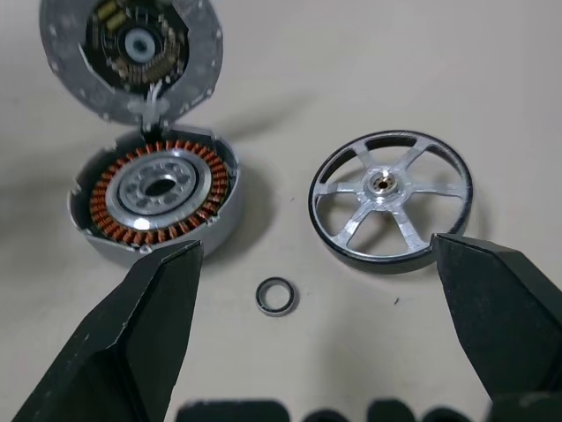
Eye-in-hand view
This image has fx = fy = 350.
Depth to the rotor near <392, 200>, please. Answer in a sentence.
The range from the camera to the rotor near <392, 200> is 173 mm.
Which object lies further away from the lens, the surface at <170, 134> or the surface at <302, 386>? Answer in a sentence.
For the surface at <170, 134> versus the surface at <302, 386>, the deeper object is the surface at <170, 134>.
Say whether the surface at <206, 187> is located less than 500 mm from the camera that shot this.
Yes.
Okay, the surface at <207, 173> versus the surface at <467, 217>: which one's closer to the camera? Answer in a sentence.
Comparing how far the surface at <207, 173> and the surface at <467, 217> are from the camera, the nearer is the surface at <467, 217>.
Guess how far the surface at <78, 77> is from the lens. Answer in a sentence.
The distance from the camera to the surface at <78, 77> is 178 mm.
Distance of the surface at <192, 183> from the lens? Answer in a sentence.
The distance between the lens and the surface at <192, 183> is 189 mm.
